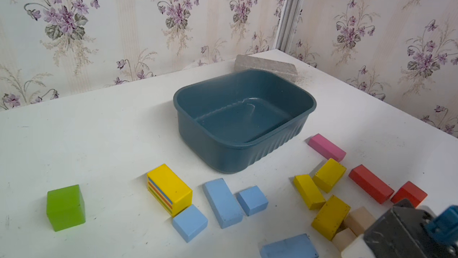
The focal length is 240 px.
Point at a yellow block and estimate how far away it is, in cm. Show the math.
Position in the image: (168, 188)
Edges: (152, 170), (186, 208)
Span in pixels = √((186 − 152)² + (208 − 170)²) = 51 px
Physical span ≈ 6.2 cm
Depth = focal length × physical span ÷ span in pixels = 240 × 6.2 ÷ 51 = 29.2 cm
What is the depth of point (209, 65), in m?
0.649
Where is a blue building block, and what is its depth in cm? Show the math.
Position in the image: (228, 212)
Edges: (213, 180), (233, 224)
Span in pixels = √((233 − 213)² + (224 − 180)²) = 48 px
Physical span ≈ 6.2 cm
Depth = focal length × physical span ÷ span in pixels = 240 × 6.2 ÷ 48 = 31.0 cm
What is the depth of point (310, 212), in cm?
33.9
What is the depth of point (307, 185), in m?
0.361
